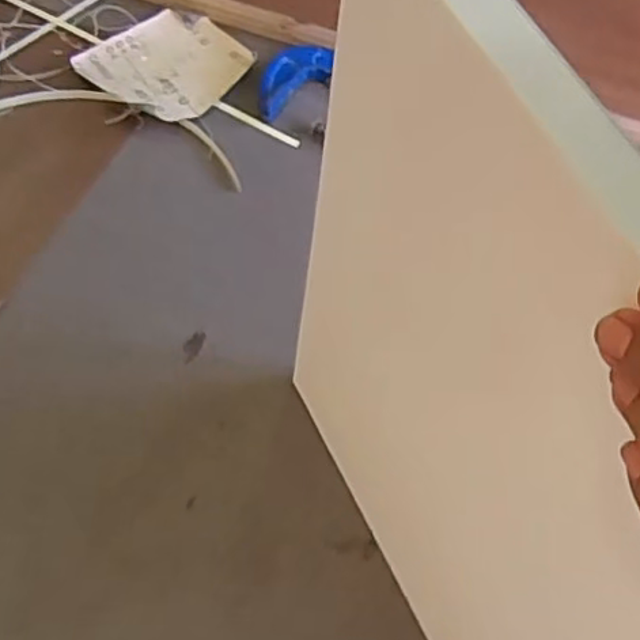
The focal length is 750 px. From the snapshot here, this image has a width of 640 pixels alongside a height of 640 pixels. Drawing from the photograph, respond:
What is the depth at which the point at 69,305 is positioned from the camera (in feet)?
2.18

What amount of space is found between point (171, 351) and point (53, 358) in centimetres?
9.7

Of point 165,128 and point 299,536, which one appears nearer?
point 299,536

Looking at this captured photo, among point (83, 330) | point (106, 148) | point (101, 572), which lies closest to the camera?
point (101, 572)

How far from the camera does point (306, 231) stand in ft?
2.36

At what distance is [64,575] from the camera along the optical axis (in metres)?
0.57

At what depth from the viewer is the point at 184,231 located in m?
0.71

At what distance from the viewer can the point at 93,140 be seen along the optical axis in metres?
0.74

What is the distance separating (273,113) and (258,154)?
0.158 ft

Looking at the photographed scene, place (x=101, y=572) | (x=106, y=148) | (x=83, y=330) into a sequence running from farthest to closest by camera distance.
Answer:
(x=106, y=148) > (x=83, y=330) > (x=101, y=572)

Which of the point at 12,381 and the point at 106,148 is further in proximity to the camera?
the point at 106,148

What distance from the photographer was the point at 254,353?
2.140 feet

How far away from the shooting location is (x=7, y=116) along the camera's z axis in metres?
0.75

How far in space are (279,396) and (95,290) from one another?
194 millimetres

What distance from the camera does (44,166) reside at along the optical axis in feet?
2.41

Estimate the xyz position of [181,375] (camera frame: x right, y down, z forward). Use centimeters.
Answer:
(-11.7, 4.7, 63.9)

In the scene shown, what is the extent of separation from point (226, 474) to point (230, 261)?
20.3 cm

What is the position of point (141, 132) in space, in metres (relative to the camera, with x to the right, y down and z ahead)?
(-0.174, -0.183, 0.742)

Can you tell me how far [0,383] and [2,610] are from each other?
0.17 metres

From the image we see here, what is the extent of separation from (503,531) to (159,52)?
24.58 inches

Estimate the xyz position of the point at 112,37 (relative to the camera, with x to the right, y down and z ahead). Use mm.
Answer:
(-216, -294, 794)

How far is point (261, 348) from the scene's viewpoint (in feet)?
2.15

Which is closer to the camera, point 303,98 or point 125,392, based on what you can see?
point 125,392
